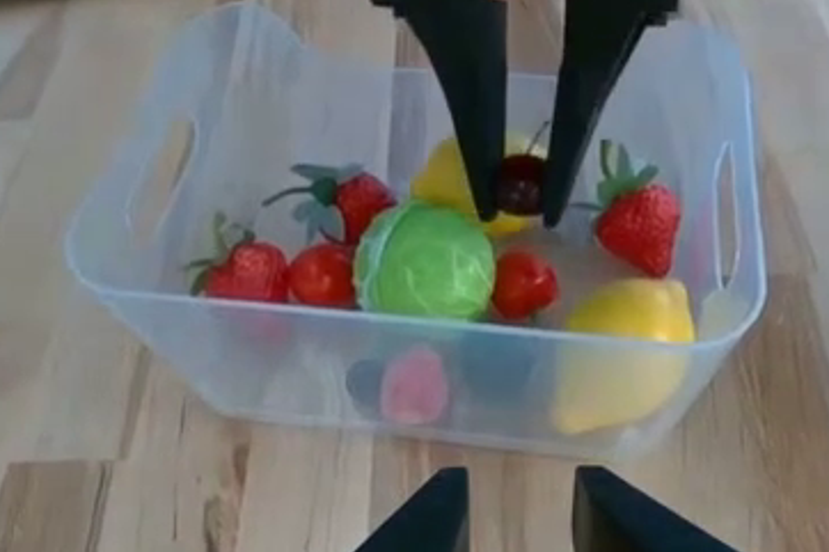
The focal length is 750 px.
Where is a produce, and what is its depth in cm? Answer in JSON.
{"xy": [424, 255], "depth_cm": 24.6}
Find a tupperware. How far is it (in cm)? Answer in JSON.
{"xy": [280, 106], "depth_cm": 32.8}
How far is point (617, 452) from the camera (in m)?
0.25
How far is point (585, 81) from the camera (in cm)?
21.9
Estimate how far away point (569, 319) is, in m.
0.27
